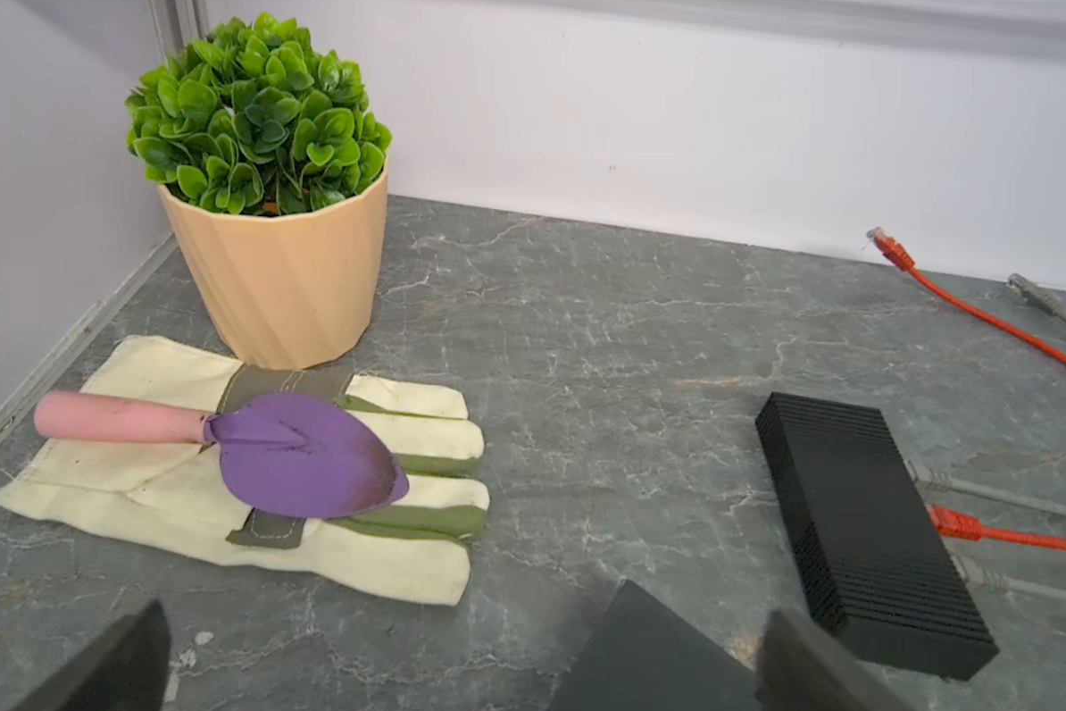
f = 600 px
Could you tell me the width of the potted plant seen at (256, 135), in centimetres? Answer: I'd put it at 14.0 cm.
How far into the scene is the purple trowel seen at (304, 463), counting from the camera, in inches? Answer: 12.6 in, roughly.
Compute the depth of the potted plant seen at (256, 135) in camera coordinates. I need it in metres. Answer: Around 0.338 m.
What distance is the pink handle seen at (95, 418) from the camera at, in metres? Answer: 0.335 m or so.
